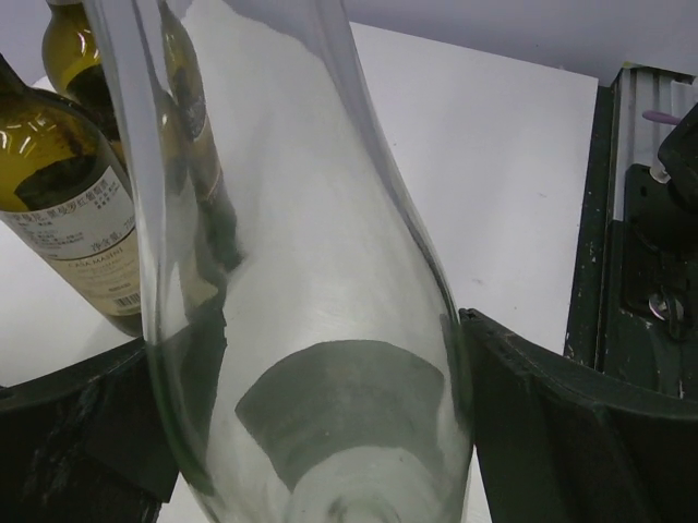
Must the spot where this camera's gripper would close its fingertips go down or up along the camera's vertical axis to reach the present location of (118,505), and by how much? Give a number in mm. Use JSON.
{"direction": "down", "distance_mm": 34}

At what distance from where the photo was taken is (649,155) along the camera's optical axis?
51.0 cm

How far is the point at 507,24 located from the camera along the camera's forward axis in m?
0.61

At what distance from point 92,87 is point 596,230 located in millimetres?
472

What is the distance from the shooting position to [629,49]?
57.9 cm

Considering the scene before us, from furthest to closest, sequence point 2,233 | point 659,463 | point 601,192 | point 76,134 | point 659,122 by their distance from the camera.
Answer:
point 659,122 → point 601,192 → point 2,233 → point 76,134 → point 659,463

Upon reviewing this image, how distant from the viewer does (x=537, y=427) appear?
0.294ft

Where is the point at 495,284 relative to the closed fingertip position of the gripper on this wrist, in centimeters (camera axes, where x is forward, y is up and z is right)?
(26.1, 0.1, 14.5)

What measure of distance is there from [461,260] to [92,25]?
0.35 metres

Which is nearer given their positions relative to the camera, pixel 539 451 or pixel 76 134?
pixel 539 451

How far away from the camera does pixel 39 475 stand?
0.232ft

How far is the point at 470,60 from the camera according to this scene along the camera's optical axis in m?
0.61

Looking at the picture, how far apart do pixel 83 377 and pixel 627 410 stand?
0.327 feet

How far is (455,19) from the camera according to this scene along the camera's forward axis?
2.050ft

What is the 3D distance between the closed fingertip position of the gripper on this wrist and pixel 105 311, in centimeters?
25.5

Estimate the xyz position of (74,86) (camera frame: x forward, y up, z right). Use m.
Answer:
(0.270, 0.115, -0.177)

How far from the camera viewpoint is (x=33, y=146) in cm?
21.4

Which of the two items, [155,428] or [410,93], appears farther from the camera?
[410,93]

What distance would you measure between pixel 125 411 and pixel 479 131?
520 mm

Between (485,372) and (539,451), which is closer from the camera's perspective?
(539,451)

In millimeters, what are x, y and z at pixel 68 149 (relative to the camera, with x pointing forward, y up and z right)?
(224, 62, -150)

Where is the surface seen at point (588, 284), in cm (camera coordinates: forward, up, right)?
(41.8, -1.8, 23.3)

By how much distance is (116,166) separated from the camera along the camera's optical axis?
0.25 metres

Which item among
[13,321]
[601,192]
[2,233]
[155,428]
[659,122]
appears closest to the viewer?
[155,428]

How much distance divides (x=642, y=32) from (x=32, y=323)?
2.578 feet

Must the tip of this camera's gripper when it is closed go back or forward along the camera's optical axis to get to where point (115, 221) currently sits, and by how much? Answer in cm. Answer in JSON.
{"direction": "forward", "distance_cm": 11.2}

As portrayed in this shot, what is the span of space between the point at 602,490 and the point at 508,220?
16.30 inches
